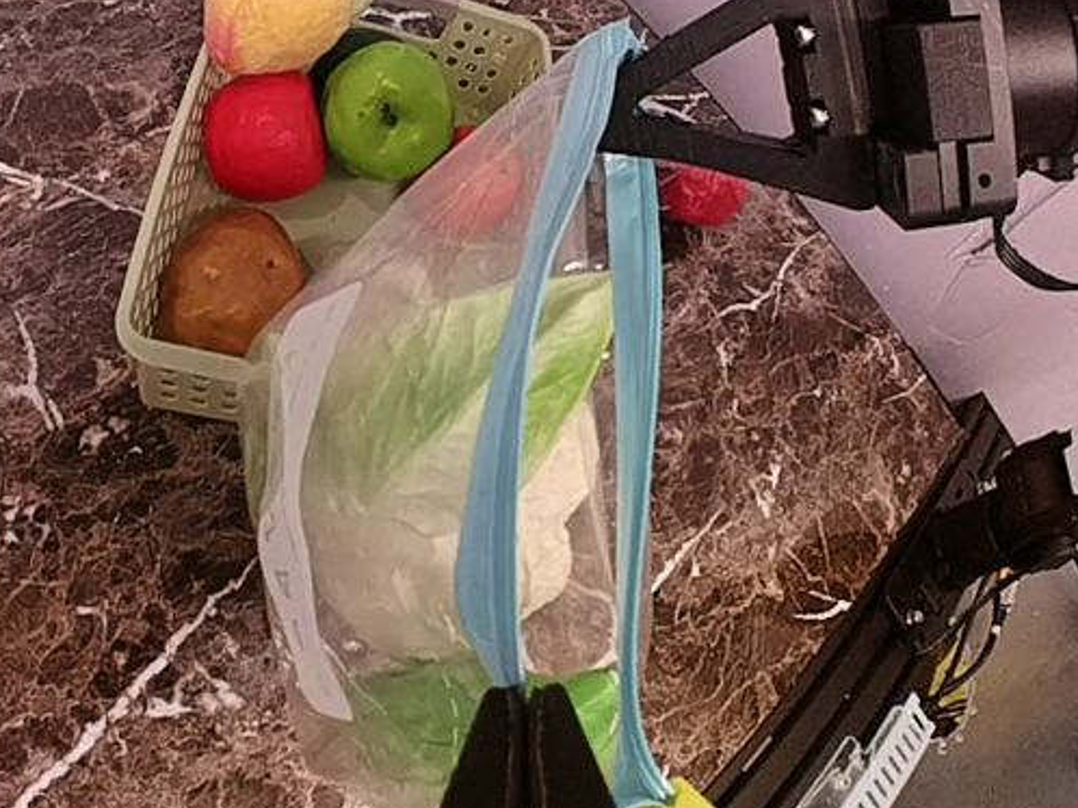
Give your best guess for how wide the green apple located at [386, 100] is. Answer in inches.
2.7 inches.

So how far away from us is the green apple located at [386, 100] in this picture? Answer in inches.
14.6 inches.

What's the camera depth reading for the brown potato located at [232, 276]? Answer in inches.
12.8 inches.

